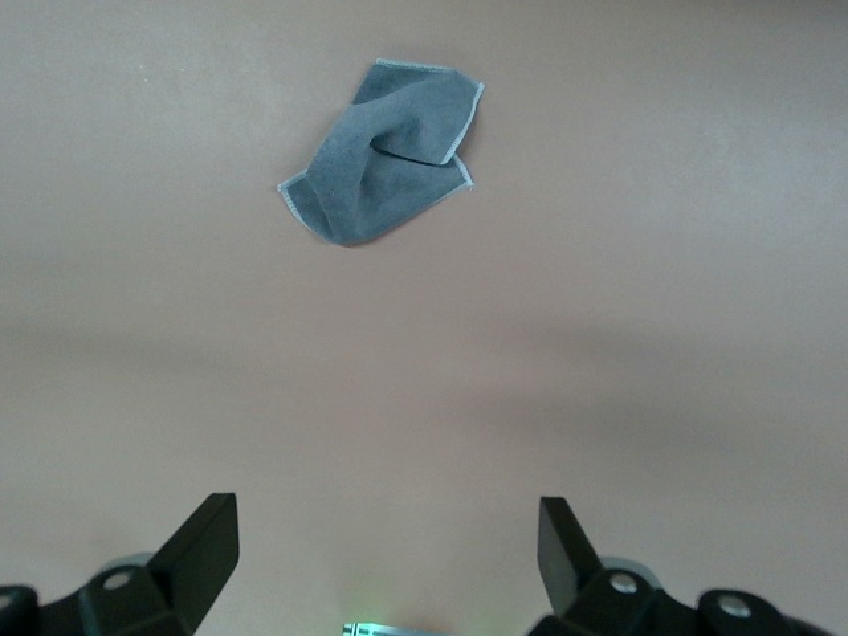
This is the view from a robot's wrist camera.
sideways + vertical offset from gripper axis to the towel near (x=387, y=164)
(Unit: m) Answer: The gripper should go 0.026 m to the left and 0.174 m up.
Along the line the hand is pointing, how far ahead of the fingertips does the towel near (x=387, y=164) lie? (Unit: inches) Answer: About 14.8 in.
